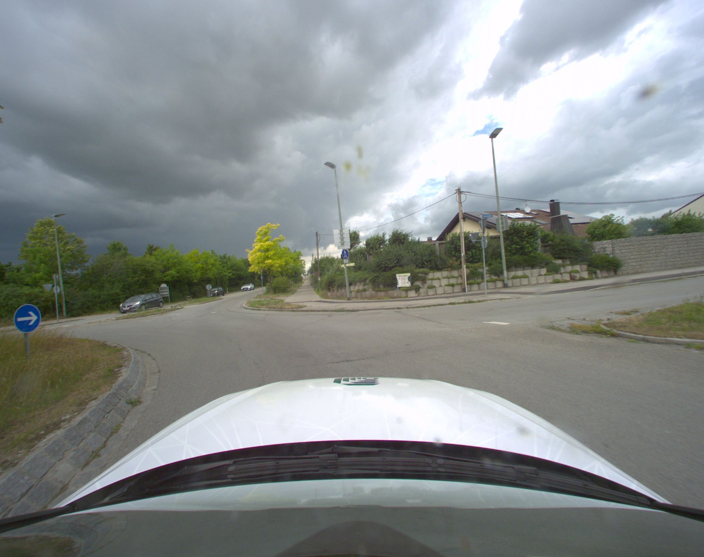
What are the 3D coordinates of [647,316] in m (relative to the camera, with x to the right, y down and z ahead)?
(6.30, 0.79, 5.85)

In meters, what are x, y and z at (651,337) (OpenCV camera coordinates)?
(5.27, 1.01, 4.83)

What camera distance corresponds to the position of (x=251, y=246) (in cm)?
2991

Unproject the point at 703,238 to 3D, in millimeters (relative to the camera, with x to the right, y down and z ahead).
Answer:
(22438, -2552, 17382)

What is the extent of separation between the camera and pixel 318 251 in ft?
97.5

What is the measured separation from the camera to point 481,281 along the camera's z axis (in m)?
14.8

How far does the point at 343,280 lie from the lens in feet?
63.4

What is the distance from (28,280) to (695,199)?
77.5 meters

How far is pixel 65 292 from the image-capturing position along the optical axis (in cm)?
2269

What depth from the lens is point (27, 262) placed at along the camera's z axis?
82.1 ft

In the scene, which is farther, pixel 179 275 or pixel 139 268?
pixel 179 275

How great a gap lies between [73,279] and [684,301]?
42152mm

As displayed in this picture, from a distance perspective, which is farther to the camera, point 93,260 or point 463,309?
point 93,260

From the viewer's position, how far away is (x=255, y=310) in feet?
50.6

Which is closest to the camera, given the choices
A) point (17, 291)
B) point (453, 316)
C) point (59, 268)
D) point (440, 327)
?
point (440, 327)

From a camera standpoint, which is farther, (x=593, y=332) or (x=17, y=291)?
(x=17, y=291)

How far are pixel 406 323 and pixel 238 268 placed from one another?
64.6m

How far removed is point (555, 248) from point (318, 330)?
15.8 m

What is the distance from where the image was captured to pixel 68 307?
22.6 metres

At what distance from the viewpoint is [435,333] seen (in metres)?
6.45

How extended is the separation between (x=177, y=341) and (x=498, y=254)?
53.8 ft

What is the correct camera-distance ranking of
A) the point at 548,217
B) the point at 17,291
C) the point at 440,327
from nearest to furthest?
the point at 440,327
the point at 17,291
the point at 548,217

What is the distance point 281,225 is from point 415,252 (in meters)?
17.3
